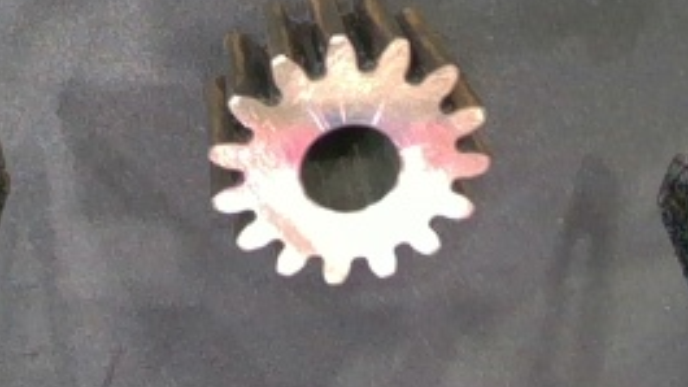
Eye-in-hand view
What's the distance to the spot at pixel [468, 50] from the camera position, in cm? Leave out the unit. 14.4
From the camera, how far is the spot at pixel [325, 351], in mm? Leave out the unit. 175
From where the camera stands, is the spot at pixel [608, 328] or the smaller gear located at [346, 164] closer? smaller gear located at [346, 164]
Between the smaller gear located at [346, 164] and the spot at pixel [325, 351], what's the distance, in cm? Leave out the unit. 5.8
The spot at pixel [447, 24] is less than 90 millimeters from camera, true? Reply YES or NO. NO
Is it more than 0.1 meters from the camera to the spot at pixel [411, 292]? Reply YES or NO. YES
